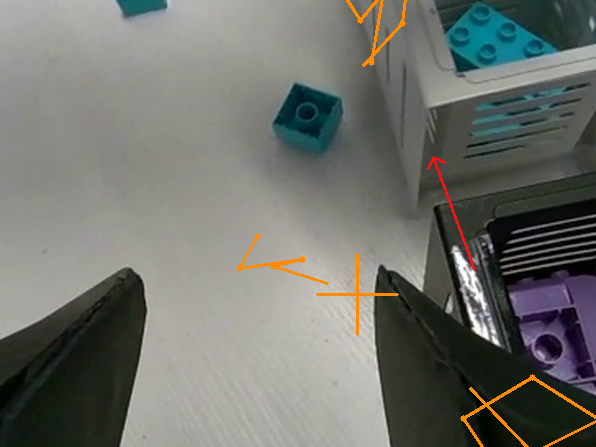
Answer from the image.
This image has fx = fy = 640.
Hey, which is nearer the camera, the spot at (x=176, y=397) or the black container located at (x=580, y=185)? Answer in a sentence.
The black container located at (x=580, y=185) sits closer.
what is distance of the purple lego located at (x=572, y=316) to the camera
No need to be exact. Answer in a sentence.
The camera is 0.27 metres from the purple lego located at (x=572, y=316).
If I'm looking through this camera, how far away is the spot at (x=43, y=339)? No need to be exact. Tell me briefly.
Somewhere near 0.10 metres.
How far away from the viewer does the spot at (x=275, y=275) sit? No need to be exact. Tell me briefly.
About 0.37 metres from the camera.
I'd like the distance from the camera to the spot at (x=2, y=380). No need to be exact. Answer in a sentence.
Its depth is about 0.08 metres.
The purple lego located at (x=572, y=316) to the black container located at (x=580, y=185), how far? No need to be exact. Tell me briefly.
Straight line: 0.07 metres.
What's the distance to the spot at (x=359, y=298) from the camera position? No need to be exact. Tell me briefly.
0.36 metres or so.
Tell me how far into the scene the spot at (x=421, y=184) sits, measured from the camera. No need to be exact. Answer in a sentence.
It's about 0.34 metres away.
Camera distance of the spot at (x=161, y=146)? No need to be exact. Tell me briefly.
Close to 0.42 metres.
